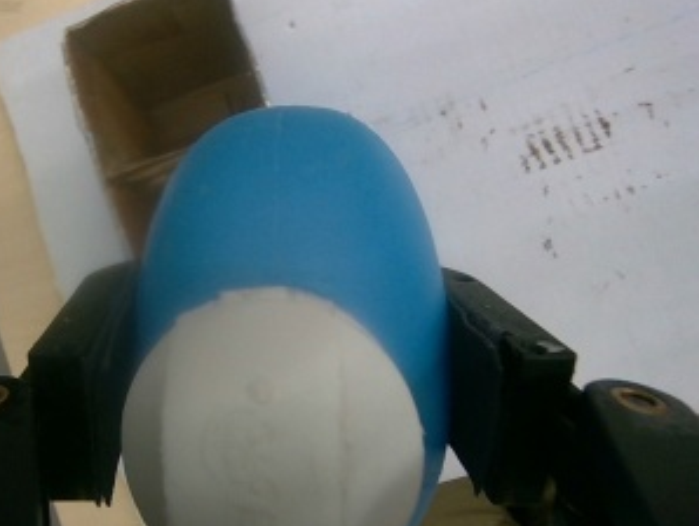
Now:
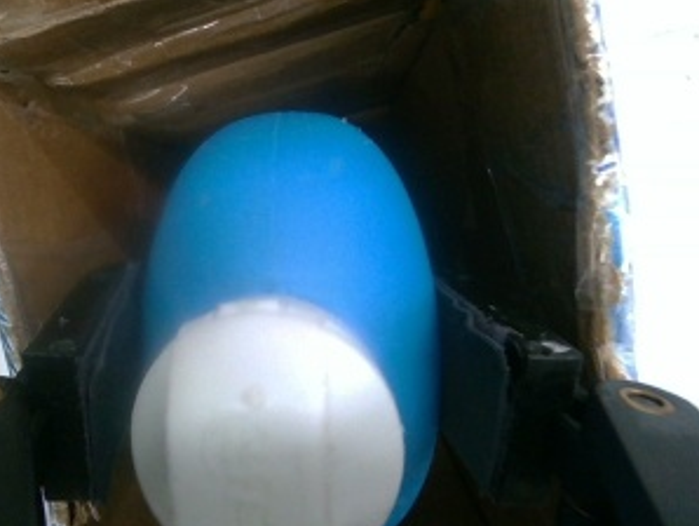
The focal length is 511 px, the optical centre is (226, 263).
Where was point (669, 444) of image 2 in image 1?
on the gripper
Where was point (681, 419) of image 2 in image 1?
on the gripper
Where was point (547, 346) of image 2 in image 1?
on the gripper
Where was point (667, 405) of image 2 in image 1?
on the gripper
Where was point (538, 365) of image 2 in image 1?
on the gripper
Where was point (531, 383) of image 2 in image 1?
on the gripper
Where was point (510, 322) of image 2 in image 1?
on the gripper
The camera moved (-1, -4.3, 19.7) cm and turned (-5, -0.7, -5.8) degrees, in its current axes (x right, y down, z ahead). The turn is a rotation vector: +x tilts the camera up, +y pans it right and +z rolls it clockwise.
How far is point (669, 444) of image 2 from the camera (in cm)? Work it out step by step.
In image 1: it moves with the camera, so can't triangulate
Depth by eye ≈ 5.8 cm
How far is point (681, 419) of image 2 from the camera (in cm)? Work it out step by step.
In image 1: it moves with the camera, so can't triangulate
Depth by eye ≈ 6.1 cm
